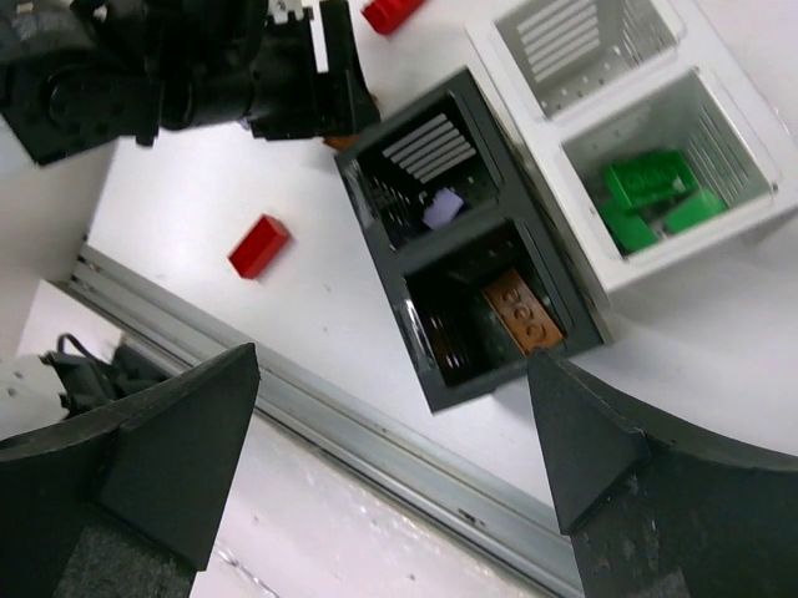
**For the red lego at pixel (267, 237) to have a larger x coordinate than the green lego at pixel (657, 177), which way must the x-axis increase across the image: right or left?**
left

**In a pixel editor, which arrow, right or left, would you hold to drag a marker placed on the green lego at pixel (657, 177) over to the red lego at pixel (267, 237)?**
left

